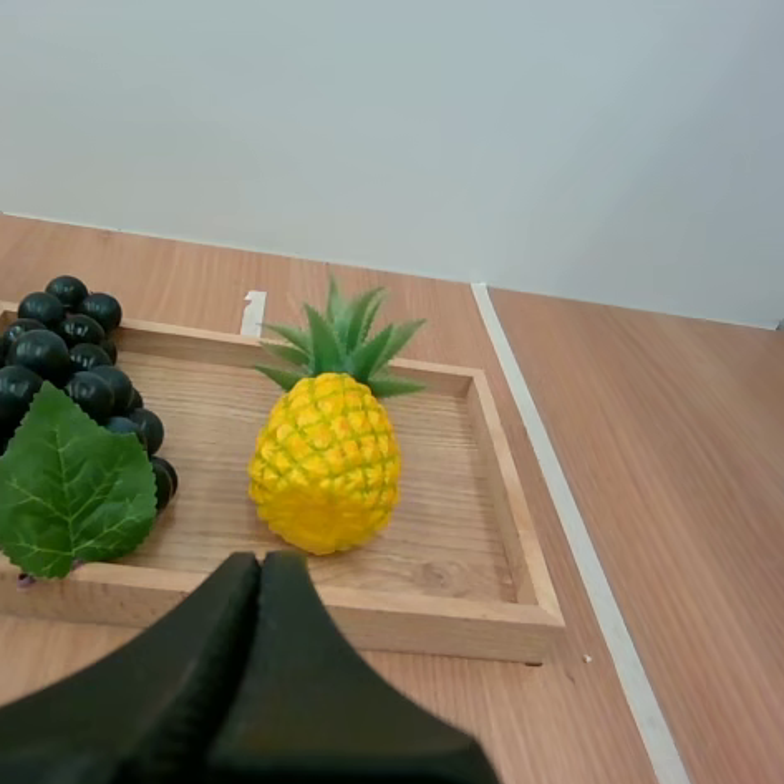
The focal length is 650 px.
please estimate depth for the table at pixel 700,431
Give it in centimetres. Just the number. 38.9
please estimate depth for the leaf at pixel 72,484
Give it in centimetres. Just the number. 21.0
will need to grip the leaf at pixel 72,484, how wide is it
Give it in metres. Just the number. 0.053
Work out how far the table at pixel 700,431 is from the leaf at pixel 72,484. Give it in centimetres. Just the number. 35.6
